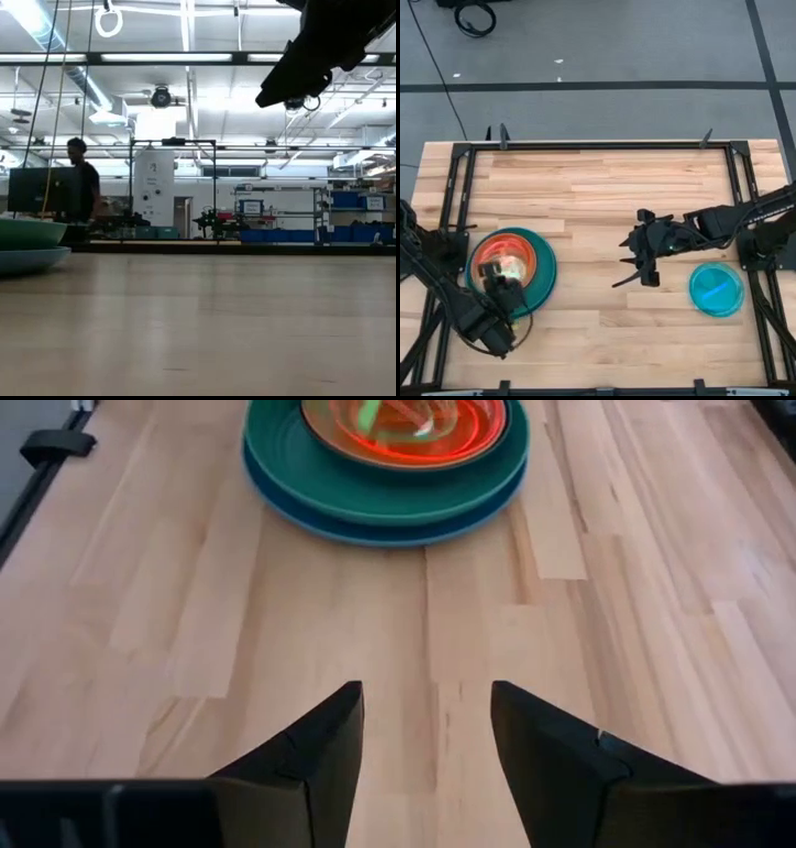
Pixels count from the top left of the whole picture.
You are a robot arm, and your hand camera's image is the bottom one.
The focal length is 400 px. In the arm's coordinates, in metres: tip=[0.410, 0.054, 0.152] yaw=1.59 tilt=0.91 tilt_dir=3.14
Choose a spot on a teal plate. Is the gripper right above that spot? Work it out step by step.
Teal plate: pixel (387, 496)
Going straight down, the gripper lands at: (404, 792)
Gap right in the picture ≈ -0.015 m
Gap up in the picture ≈ 0.227 m
Picture right, in the arm's axes = (cos(yaw), sin(yaw)) = (cos(1.59), sin(1.59)) = (-0.019, 1.000)
Picture up, in the arm's axes = (-sin(yaw), cos(yaw)) = (-1.000, -0.019)
Move = gap right × picture right + gap up × picture up = -0.015 × (-0.019, 1.000) + 0.227 × (-1.000, -0.019) = (-0.227, -0.019) m
Target = tip + move = (0.410, 0.054) + (-0.227, -0.019) = (0.183, 0.035) m
Distance to move = √((-0.227)² + (-0.019)²) = 0.228 m
Lined up (within 0.02 m)? 0.228 ≥ 0.02, so no
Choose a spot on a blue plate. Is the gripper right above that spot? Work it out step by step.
Blue plate: pixel (372, 532)
Going straight down, the gripper lands at: (404, 792)
Gap right in the picture ≈ -0.025 m
Gap up in the picture ≈ 0.189 m
Picture right, in the arm's axes = (cos(yaw), sin(yaw)) = (cos(1.59), sin(1.59)) = (-0.019, 1.000)
Picture up, in the arm's axes = (-sin(yaw), cos(yaw)) = (-1.000, -0.019)
Move = gap right × picture right + gap up × picture up = -0.025 × (-0.019, 1.000) + 0.189 × (-1.000, -0.019) = (-0.189, -0.029) m
Target = tip + move = (0.410, 0.054) + (-0.189, -0.029) = (0.221, 0.025) m
Distance to move = √((-0.189)² + (-0.029)²) = 0.191 m
Lined up (within 0.02 m)? 0.191 ≥ 0.02, so no
